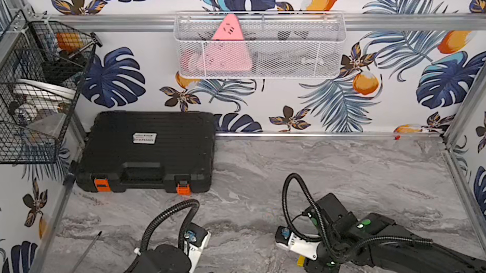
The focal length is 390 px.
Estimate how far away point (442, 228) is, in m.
1.03
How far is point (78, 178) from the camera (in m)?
1.05
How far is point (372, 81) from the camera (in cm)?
112.4
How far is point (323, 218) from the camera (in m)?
0.71
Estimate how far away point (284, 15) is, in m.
0.95
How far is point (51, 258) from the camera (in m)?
0.99
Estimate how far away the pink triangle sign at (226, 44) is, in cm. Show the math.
Opposite edges: (226, 18), (226, 71)
Actual size ≈ 11.9 cm
Size in pixels = 71 − 18 = 53 px
Distance from the camera = focal length × actual size ÷ size in pixels = 390 × 11.9 ÷ 53 = 87.6 cm
